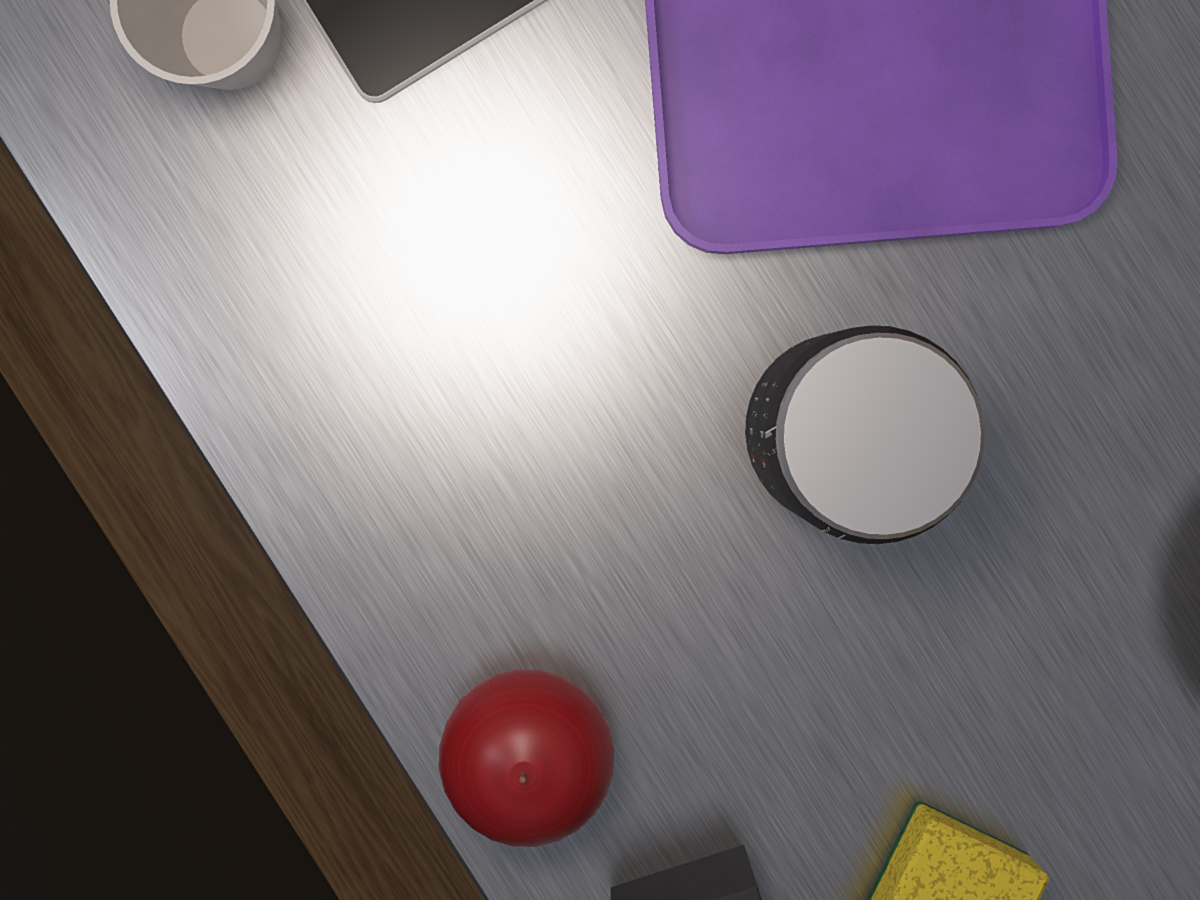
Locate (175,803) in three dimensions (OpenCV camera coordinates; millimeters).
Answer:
(-343, 285, 1483)

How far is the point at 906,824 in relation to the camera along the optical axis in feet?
2.812

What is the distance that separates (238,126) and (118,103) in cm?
5.6

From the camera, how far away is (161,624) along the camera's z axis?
5.688 ft

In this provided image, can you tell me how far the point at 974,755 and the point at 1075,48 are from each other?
1.088 ft

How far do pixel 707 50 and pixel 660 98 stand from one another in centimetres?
3.5

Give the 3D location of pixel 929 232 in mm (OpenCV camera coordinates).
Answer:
(150, -99, 838)

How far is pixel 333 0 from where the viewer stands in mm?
841

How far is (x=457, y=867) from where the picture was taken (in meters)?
1.746

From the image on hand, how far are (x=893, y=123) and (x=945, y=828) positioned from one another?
12.67 inches

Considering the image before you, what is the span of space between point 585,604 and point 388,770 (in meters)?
0.935

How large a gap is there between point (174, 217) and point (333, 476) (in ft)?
0.462

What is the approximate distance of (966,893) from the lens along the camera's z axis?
822mm

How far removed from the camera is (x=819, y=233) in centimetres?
85.0

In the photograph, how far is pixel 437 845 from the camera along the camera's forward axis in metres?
1.745

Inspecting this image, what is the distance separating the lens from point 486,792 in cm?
79.1

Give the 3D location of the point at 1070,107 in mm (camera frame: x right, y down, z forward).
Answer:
(217, -158, 848)

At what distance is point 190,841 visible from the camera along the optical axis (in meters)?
1.464
